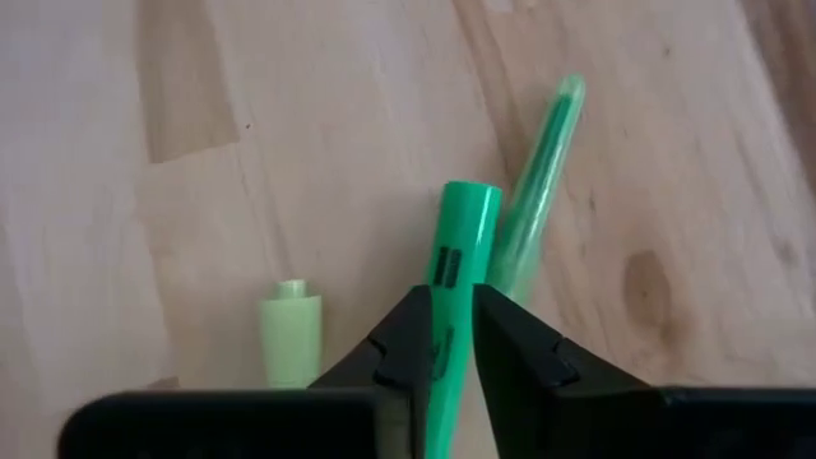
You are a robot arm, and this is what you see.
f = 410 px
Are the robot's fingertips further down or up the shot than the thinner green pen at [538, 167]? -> down
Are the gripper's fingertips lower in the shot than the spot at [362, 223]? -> yes
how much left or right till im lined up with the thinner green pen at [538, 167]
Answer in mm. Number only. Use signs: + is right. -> 28
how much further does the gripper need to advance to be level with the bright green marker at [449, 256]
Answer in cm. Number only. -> 1.3
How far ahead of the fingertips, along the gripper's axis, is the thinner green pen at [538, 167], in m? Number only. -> 0.034
